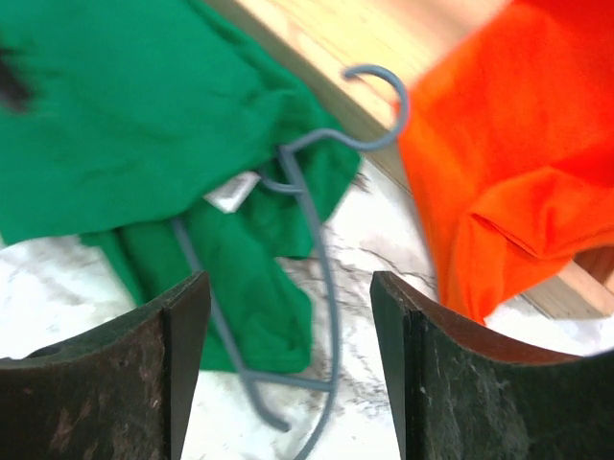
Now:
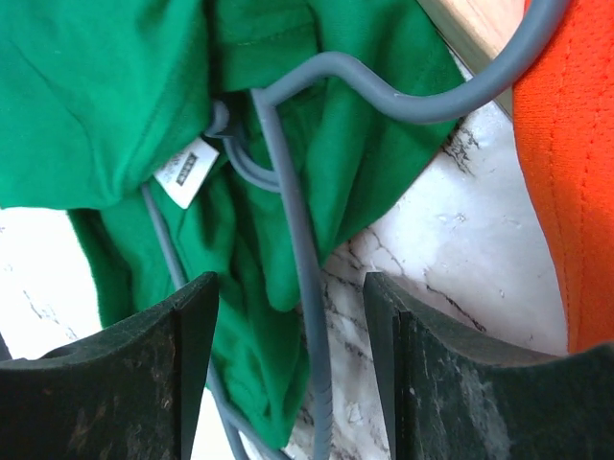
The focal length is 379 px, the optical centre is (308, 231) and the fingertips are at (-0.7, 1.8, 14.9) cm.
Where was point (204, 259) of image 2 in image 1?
[243, 243]
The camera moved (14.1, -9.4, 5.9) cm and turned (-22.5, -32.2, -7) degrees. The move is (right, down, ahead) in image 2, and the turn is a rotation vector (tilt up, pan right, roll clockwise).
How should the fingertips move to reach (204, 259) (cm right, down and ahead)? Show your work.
In image 1: (243, 243)
Lens distortion: small
Without the rotation = (243, 243) rotated by (22.5, 32.2, 7) degrees = (480, 84)
Shift in x = 480 − 204 = 276 px
Pixels from centre = 480 − 308 = 172 px
Depth = (focal length × move right − pixels from centre × move ahead) / shift = (379 × 14.1 − 172 × 5.9) / 276 = (5343.9 − 1014.8) / 276 = 4329.1 / 276 = 15.7 cm
Right of the camera = (x − centre x) × depth / focal length = (204 − 308) × 15.7 / 379 = -4.3 cm
Down from the camera = (y − centre y) × depth / focal length = (259 − 231) × 15.7 / 379 = 1.2 cm
From the fingertips = (right, down, depth) − fingertips = (-4.3, 1.2, 15.7) − (-0.7, 1.8, 14.9) = (-3.6, -0.6, 0.8) cm
Between the fingers? maybe
